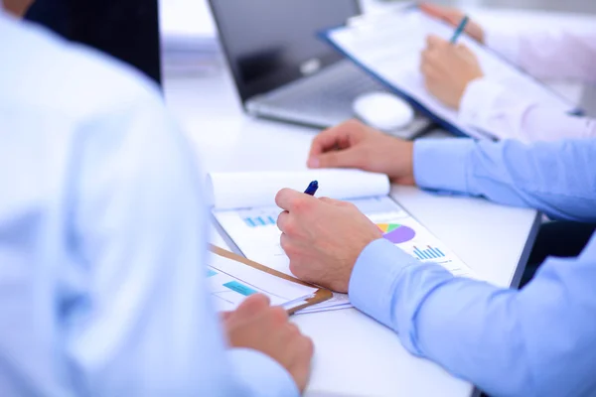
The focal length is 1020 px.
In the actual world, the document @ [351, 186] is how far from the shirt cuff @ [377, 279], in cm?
Around 21.9 centimeters

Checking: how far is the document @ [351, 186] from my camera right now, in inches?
Around 44.2 inches

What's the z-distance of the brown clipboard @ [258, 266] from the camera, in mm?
Around 976 millimeters

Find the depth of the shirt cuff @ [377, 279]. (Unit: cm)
Around 92.2 centimeters

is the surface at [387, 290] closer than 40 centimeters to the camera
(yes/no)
No

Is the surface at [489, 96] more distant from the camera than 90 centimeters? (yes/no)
Yes

